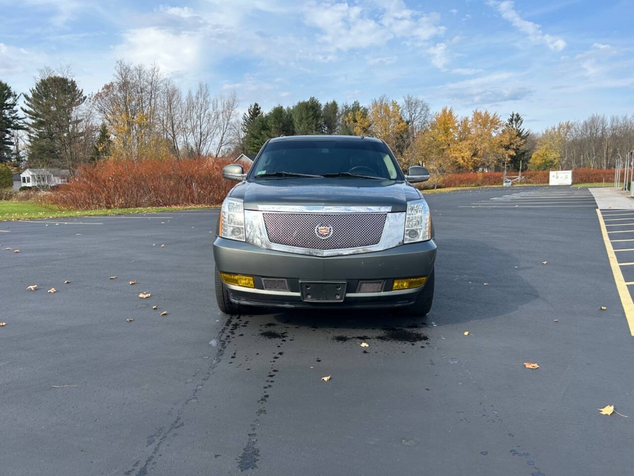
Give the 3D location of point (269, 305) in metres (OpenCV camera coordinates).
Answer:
(-0.40, 0.58, 4.09)

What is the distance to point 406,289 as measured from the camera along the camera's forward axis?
406 cm

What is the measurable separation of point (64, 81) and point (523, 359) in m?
54.0

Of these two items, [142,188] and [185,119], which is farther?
[185,119]

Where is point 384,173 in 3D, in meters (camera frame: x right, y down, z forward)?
(0.76, -0.73, 5.45)

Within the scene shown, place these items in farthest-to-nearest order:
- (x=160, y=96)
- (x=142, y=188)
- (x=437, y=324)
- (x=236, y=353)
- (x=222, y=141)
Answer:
(x=222, y=141)
(x=160, y=96)
(x=142, y=188)
(x=437, y=324)
(x=236, y=353)

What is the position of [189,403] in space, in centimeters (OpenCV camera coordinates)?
(-80, 104, 301)

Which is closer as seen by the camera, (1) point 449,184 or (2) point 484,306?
(2) point 484,306

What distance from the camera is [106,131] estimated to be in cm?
4341

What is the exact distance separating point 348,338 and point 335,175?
1.82 m

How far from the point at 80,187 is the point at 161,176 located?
3.92 m

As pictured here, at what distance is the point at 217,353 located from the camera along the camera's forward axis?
388 centimetres

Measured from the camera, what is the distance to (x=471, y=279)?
663cm

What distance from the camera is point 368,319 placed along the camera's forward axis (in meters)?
4.80

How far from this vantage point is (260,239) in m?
4.00

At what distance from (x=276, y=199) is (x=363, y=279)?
1.00 m

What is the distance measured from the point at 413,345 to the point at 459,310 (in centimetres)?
127

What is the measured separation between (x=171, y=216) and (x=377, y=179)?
14.4 metres

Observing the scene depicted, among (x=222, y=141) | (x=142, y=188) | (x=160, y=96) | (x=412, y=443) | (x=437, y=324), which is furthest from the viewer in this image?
(x=222, y=141)

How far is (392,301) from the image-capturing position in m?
4.06

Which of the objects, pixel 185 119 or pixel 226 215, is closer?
pixel 226 215

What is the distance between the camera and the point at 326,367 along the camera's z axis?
141 inches

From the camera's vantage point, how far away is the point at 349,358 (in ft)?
12.4
